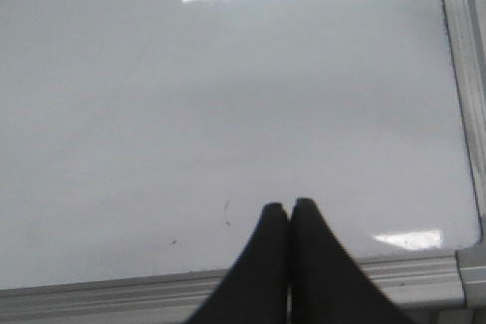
Tell me whether the jaws would still fall short of the board seen at [217, 76] once pushed 7 cm along their axis.
A) Yes B) No
A) Yes
Gripper aimed at the board seen at [217, 76], within 1.3 cm?
A) Yes B) No
B) No
